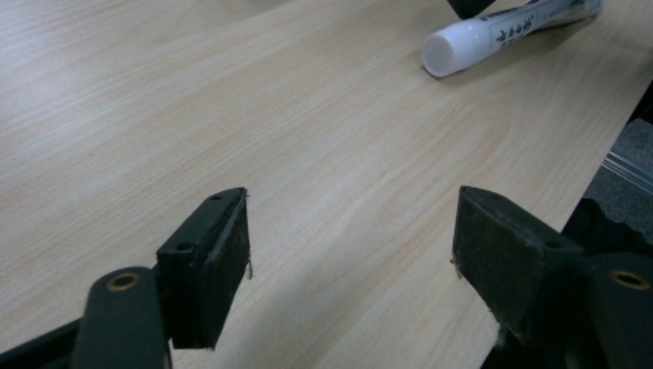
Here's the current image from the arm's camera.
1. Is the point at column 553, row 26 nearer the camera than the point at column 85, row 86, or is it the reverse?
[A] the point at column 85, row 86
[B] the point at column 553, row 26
[A]
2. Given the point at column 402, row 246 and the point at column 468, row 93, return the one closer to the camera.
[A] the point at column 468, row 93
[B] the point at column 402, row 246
[B]
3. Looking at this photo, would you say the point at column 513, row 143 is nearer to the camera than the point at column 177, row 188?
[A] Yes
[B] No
[B]
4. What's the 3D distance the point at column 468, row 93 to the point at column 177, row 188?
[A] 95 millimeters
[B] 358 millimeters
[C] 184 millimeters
[C]
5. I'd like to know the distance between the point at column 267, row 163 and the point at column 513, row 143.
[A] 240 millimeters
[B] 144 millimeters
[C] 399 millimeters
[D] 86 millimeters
[B]
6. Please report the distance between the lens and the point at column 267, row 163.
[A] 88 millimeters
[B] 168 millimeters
[B]
